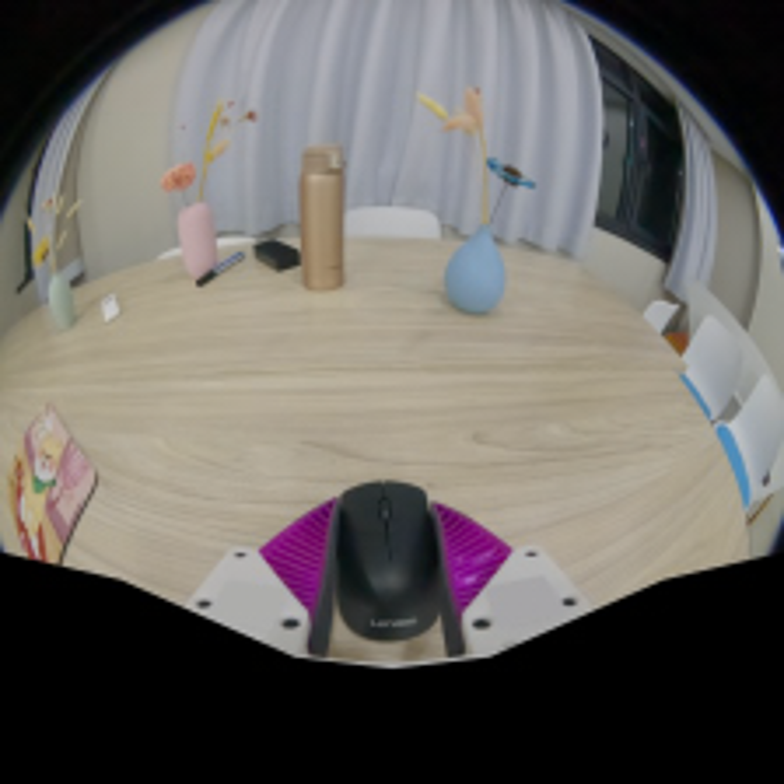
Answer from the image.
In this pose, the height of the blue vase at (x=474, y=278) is 10 centimetres.
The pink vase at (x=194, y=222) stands 14 centimetres high.
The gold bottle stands 21 centimetres high.
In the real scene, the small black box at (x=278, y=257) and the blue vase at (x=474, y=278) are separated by 33 centimetres, point to point.
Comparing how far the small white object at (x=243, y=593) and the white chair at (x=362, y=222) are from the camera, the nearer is the small white object.
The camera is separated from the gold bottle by 30 centimetres.
